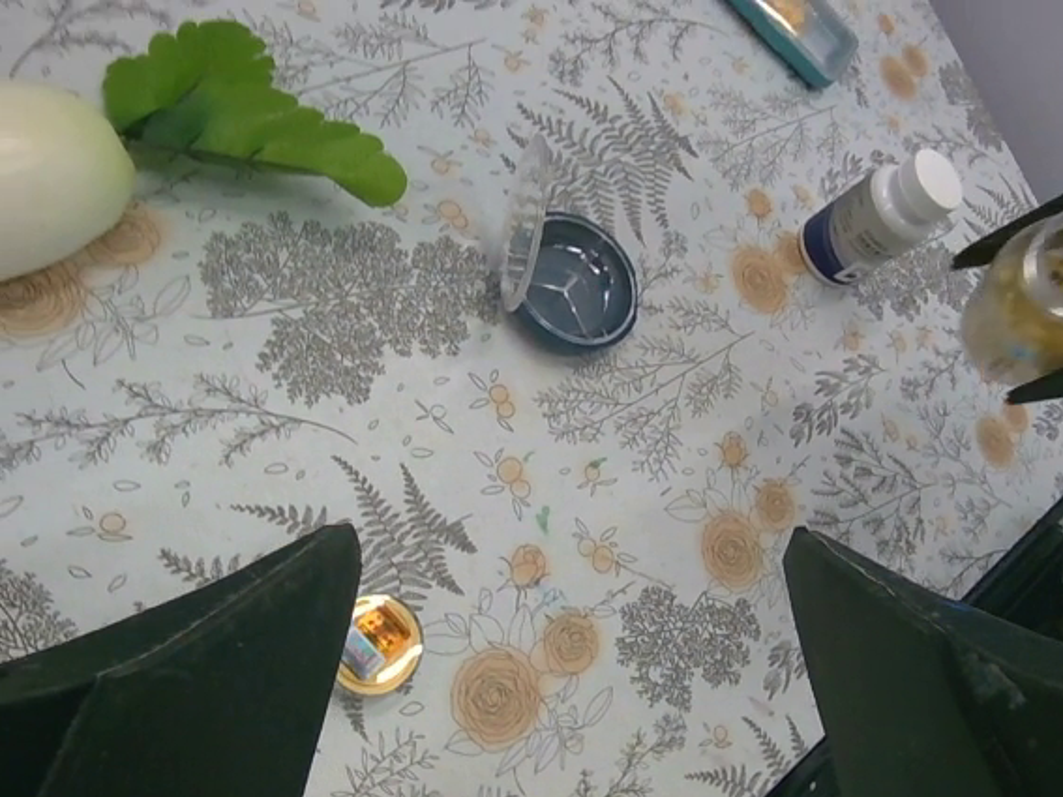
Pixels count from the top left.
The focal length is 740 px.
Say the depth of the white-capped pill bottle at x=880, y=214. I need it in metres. Around 0.419 metres
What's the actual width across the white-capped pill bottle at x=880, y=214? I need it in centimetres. Around 5.0 centimetres
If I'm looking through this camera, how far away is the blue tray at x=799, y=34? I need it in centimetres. Around 50.7 centimetres
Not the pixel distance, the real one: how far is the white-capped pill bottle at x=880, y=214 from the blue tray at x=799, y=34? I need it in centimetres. Around 18.0 centimetres
